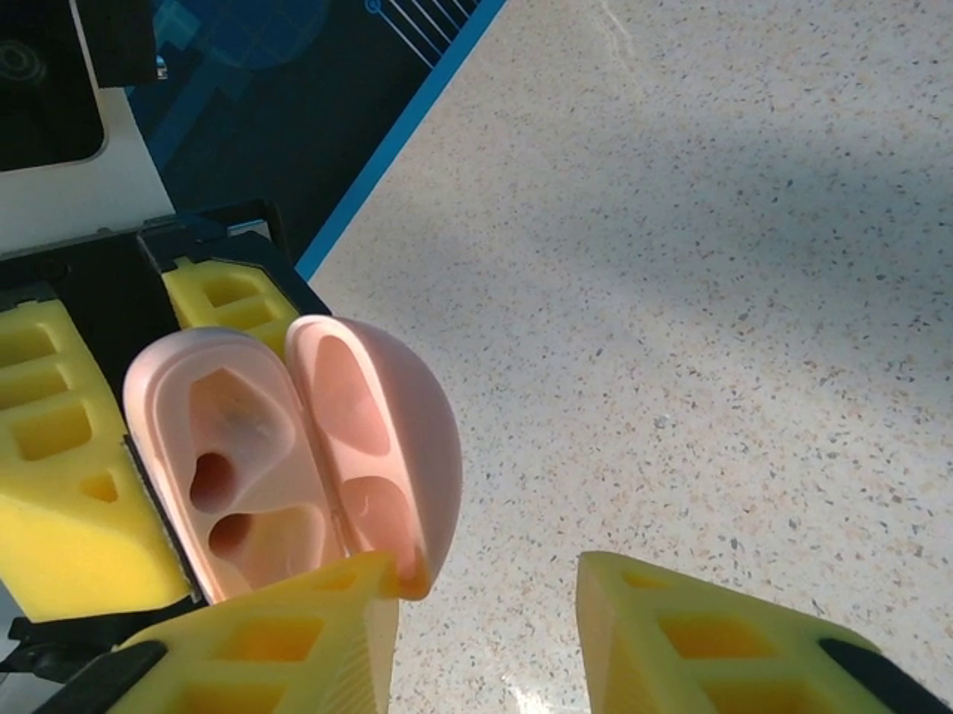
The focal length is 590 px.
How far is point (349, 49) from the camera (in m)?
0.646
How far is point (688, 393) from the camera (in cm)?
31.1
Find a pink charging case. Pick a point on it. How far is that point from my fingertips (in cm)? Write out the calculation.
Where the fingertips would meet: at (487, 579), depth ≈ 9.3 cm
Pink charging case: at (303, 464), depth ≈ 9.0 cm
Ahead = object depth - fingertip depth = 9.0 - 9.3 = -0.3 cm
Right of the fingertips ≈ -2.8 cm
Down from the fingertips ≈ -1.9 cm
Straight-line distance = √(ahead² + right² + down²) = √((-0.3)² + (-2.8)² + (-1.9)²) = 3.4 cm
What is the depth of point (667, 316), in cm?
33.9
